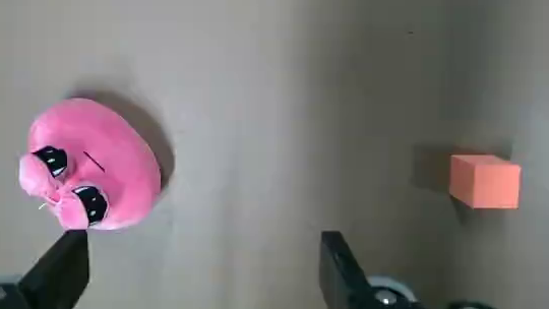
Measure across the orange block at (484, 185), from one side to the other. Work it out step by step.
True size ≈ 7.2 cm
Edges: (484, 208), (486, 156)
Apparent size = √((486 - 484)² + (208 - 156)²) = 52 px
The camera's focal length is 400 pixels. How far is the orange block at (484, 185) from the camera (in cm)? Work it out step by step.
Depth = focal length × true size / apparent size = 400 × 7.2 / 52 = 55.4 cm
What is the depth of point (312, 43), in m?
0.58
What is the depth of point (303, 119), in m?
0.59
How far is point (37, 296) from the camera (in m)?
0.11
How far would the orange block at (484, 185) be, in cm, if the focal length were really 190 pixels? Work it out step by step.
Depth = focal length × true size / apparent size = 190 × 7.2 / 52 = 26.3 cm
